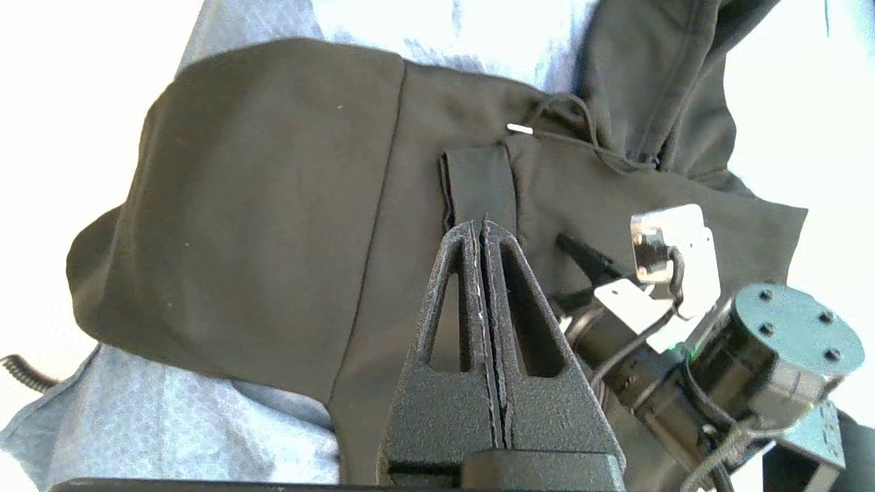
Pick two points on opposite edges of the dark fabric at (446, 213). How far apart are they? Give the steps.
True span ≈ 58.8 cm
Endpoints: (99, 340), (727, 112)
Span in the image = √((727 - 99)² + (340 - 112)²) = 668 px
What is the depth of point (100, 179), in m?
0.696
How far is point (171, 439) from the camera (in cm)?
27.2
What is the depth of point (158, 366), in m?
0.275
